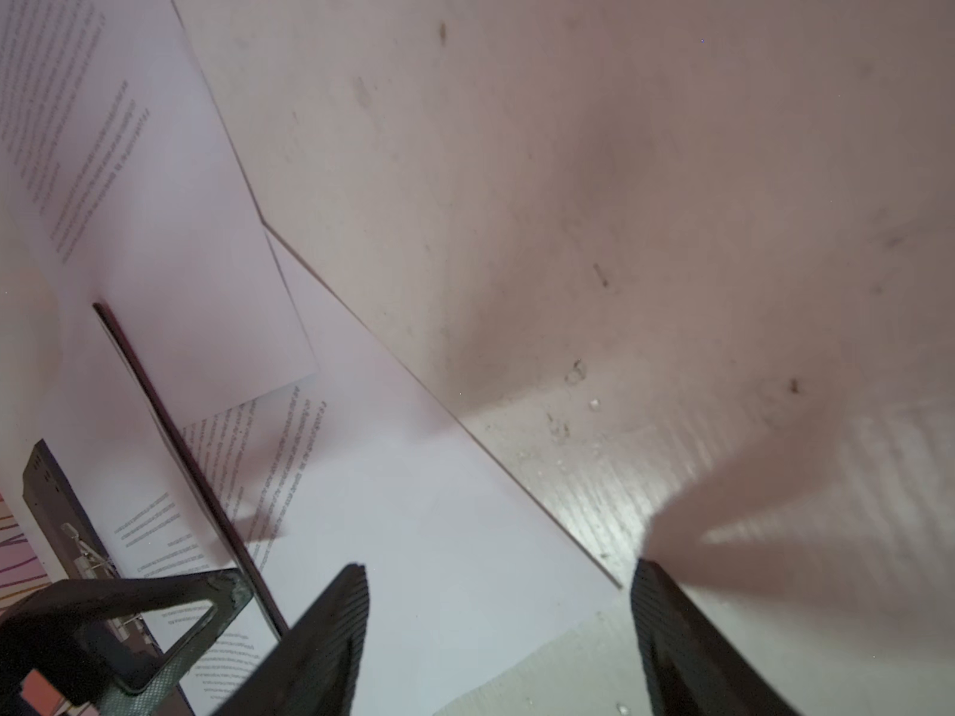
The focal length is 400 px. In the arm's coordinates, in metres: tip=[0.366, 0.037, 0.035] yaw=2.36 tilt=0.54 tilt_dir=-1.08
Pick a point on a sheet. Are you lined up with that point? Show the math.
Sheet: at (76, 78)
Going straight down, the gripper lands at: (530, 524)
Offset right in the image ≈ -0.202 m
Offset up in the image ≈ 0.127 m
Image right, in the arm's axes = (cos(yaw), sin(yaw)) = (cos(2.36), sin(2.36)) = (-0.710, 0.704)
Image up, in the arm's axes = (-sin(yaw), cos(yaw)) = (-0.704, -0.710)
Move = offset right × image right + offset up × image up = -0.202 × (-0.710, 0.704) + 0.127 × (-0.704, -0.710) = (0.054, -0.232) m
Target = tip + move = (0.366, 0.037) + (0.054, -0.232) = (0.420, -0.195) m
Distance to move = √(0.054² + (-0.232)²) = 0.238 m
Lined up (within 0.02 m)? 0.238 ≥ 0.02, so no
